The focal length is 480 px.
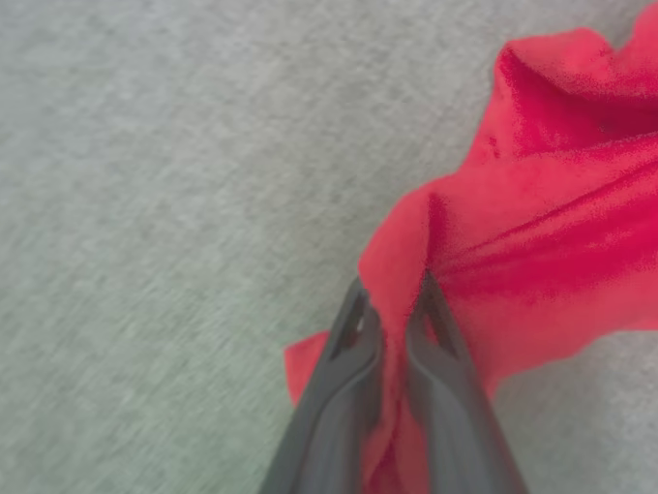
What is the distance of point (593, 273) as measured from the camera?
0.091 m

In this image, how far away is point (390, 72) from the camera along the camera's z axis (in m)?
0.110

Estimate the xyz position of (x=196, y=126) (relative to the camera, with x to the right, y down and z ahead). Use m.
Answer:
(-0.030, -0.028, 0.118)

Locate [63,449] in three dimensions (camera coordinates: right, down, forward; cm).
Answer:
(-5.9, 4.6, 11.6)

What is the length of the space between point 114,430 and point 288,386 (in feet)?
0.134

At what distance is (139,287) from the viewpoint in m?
0.117

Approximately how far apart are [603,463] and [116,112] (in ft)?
0.460

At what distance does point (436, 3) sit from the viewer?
4.33 inches

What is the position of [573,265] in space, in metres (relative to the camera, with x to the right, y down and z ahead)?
(0.051, 0.004, 0.092)

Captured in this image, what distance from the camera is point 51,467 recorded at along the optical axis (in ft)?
0.382

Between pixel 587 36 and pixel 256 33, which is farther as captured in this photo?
pixel 256 33

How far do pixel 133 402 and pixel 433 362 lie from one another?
0.074m

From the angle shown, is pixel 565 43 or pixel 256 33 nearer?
pixel 565 43

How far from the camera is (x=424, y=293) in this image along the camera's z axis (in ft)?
0.300

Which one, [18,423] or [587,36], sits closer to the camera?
[587,36]

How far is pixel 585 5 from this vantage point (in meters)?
0.104

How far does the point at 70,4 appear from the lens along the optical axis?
12.9cm

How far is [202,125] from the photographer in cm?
11.8

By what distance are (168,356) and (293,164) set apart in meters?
0.052

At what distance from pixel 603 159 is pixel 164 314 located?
0.102 m

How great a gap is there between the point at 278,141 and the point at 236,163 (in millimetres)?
11
